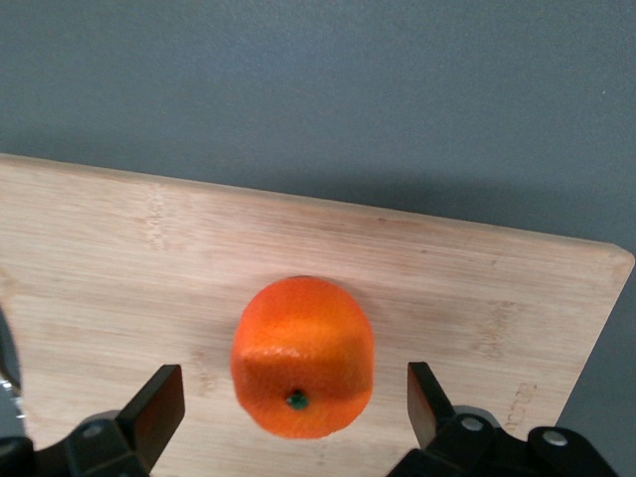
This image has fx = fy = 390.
<question>how far apart point [89, 409] and the orange near [303, 358]
Options: 8.6 centimeters | 17.6 centimeters | 4.2 centimeters</question>
<answer>17.6 centimeters</answer>
<question>please estimate depth for the orange near [303, 358]
Options: 33.6 centimeters | 15.4 centimeters | 73.2 centimeters | 7.1 centimeters</question>
<answer>15.4 centimeters</answer>
<question>Depth reading at point [493, 204]?
Options: 19.5 centimeters | 11.6 centimeters</question>
<answer>19.5 centimeters</answer>
<question>At what distance from the camera does point [89, 409] appear?
Options: 15.0 centimeters | 24.2 centimeters | 39.1 centimeters | 63.0 centimeters</question>
<answer>24.2 centimeters</answer>
<question>the depth at point [43, 158]?
Options: 9.3 centimeters | 19.6 centimeters</question>
<answer>19.6 centimeters</answer>
<question>What's the depth to point [99, 291]?
Options: 13.5 centimeters | 49.3 centimeters | 32.0 centimeters | 20.8 centimeters</question>
<answer>20.8 centimeters</answer>
